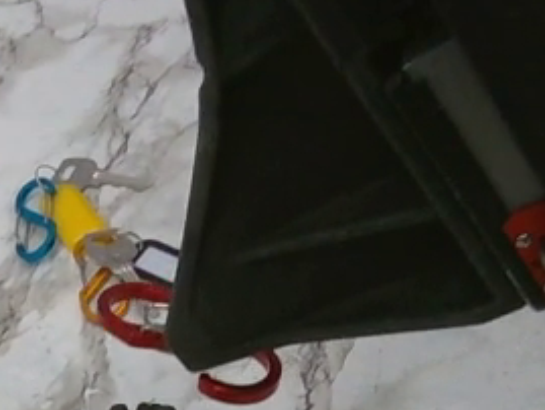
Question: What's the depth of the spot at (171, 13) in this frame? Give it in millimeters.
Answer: Roughly 514 millimeters.

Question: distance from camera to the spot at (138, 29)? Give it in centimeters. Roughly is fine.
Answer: Roughly 50 centimeters.

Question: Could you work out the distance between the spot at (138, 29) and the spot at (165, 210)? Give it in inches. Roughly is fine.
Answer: Roughly 6 inches.

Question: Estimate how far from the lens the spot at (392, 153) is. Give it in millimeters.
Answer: Roughly 140 millimeters.

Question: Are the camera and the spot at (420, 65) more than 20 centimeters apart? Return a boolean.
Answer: False

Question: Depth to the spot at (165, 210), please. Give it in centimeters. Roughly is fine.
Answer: Roughly 40 centimeters.

